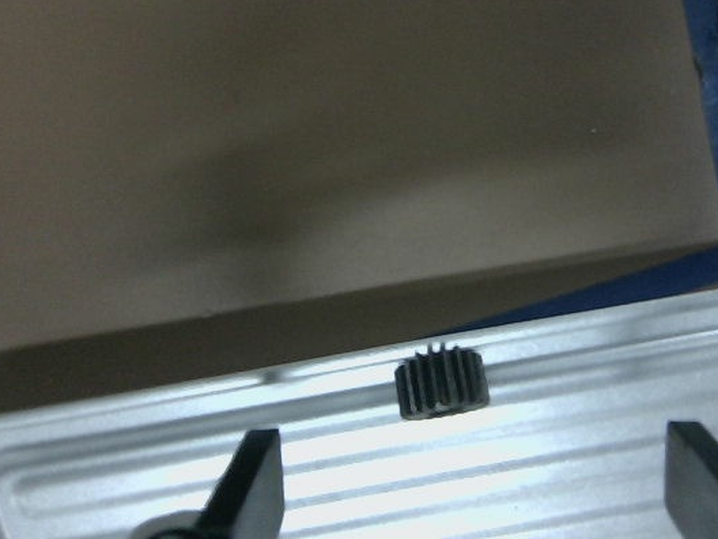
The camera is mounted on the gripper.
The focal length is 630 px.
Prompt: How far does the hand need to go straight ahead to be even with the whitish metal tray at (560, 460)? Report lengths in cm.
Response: Roughly 0.9 cm.

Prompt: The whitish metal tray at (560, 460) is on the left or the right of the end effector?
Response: Right.

